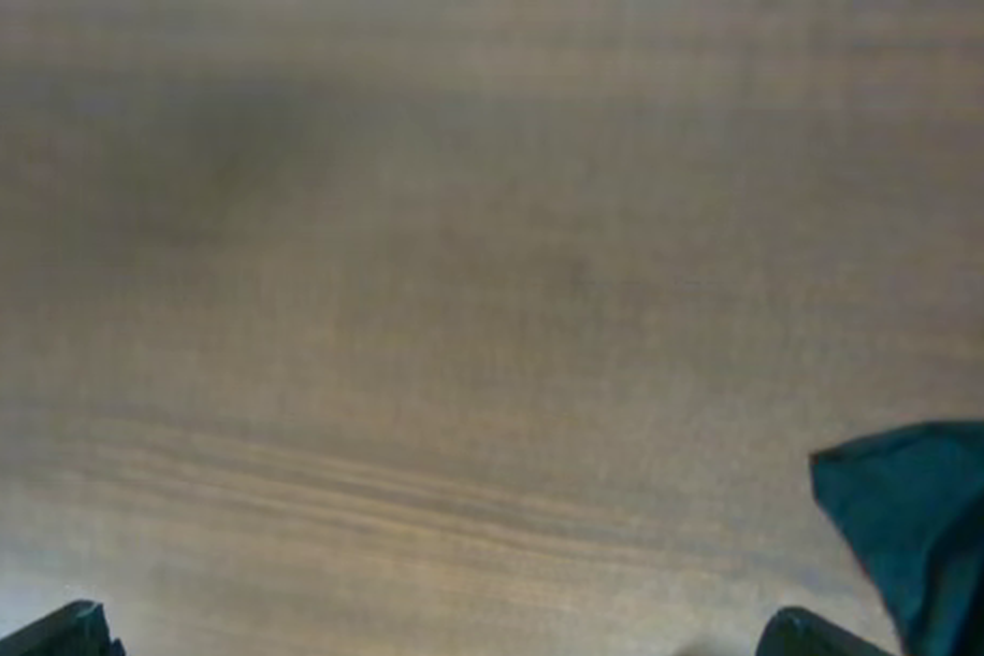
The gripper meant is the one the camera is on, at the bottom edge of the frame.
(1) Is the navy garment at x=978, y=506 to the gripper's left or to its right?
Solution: I'd say right.
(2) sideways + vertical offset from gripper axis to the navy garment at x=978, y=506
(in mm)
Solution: Move the gripper 271 millimeters to the right and 127 millimeters down.
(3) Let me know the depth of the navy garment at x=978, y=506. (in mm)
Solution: It's 345 millimeters away.
